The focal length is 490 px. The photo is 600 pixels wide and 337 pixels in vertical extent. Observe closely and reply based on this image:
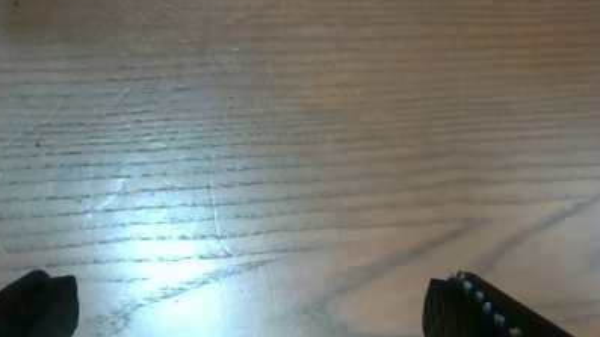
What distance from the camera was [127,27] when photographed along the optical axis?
166 millimetres

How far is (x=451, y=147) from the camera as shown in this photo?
24.4cm

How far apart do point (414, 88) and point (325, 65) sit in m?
0.046

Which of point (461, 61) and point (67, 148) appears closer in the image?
point (67, 148)

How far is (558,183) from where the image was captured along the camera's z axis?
0.284 meters

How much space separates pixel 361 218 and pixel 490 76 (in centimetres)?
9.0

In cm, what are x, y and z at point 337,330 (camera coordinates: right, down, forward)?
(1.9, 8.3, 26.5)

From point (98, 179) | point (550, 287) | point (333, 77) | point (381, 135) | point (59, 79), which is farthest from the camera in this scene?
point (550, 287)

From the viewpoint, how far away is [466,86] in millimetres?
233

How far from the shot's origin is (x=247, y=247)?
8.77 inches

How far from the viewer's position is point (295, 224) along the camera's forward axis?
0.228 m

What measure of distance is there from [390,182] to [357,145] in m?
0.028

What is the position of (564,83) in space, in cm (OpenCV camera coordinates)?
(13.2, -4.3, 25.6)

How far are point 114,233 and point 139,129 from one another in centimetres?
4.6

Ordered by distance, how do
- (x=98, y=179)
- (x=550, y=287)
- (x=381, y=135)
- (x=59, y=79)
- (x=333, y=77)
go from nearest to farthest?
1. (x=59, y=79)
2. (x=98, y=179)
3. (x=333, y=77)
4. (x=381, y=135)
5. (x=550, y=287)

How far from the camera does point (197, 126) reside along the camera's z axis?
0.625 feet

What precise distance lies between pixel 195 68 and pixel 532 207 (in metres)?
0.204

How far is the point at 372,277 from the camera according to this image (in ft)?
0.850

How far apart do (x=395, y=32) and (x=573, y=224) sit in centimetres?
17.6

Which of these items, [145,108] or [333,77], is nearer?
[145,108]

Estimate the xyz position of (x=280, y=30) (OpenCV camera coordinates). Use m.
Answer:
(-0.008, -0.054, 0.188)

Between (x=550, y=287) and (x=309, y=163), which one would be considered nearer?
(x=309, y=163)

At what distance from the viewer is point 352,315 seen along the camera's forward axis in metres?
0.265
